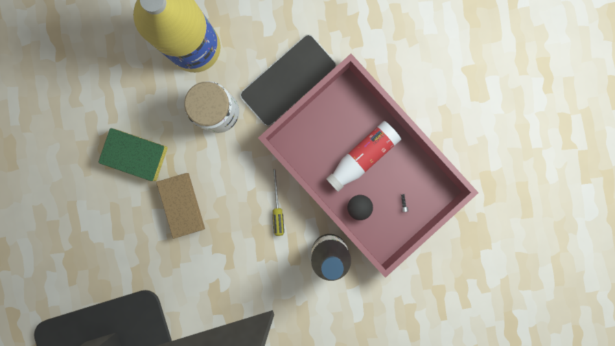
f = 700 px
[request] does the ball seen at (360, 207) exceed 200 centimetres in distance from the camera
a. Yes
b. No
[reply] b
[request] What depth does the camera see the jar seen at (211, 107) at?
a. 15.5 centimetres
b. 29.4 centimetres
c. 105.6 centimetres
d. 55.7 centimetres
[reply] c
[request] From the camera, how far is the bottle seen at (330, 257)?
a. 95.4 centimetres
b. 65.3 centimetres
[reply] a
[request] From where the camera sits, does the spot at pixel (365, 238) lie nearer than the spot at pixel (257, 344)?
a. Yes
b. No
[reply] b
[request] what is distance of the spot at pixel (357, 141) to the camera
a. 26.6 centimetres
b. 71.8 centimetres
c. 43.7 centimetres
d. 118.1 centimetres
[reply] d
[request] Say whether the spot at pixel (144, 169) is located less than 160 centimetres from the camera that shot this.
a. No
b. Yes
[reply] b
